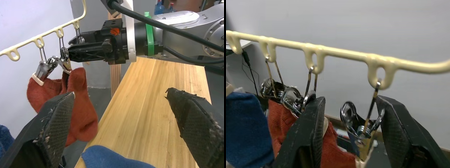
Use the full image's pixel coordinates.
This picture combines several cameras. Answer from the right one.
What is the distance between the camera and the spot at (234,18)? Roughly is fine. Spell it out. Eighty-two centimetres
Say the depth of the spot at (363,18). Roughly is fine. Spell it out. Fifty-nine centimetres
Who's farther from the camera here, the spot at (419,27) or the spot at (270,43)? The spot at (419,27)
Distance of the spot at (383,99) from the lens? Roughly is fine. Spell it out. Nine centimetres
distance camera the spot at (324,54)
Roughly is fine. Spell it out. Ten centimetres
